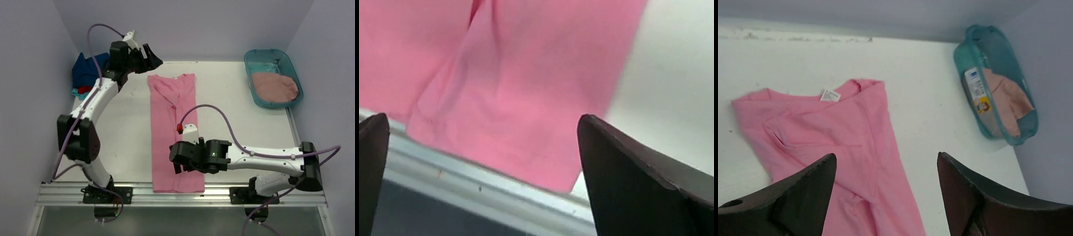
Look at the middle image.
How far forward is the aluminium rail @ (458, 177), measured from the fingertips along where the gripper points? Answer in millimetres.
~61 mm
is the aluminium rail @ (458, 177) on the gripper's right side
No
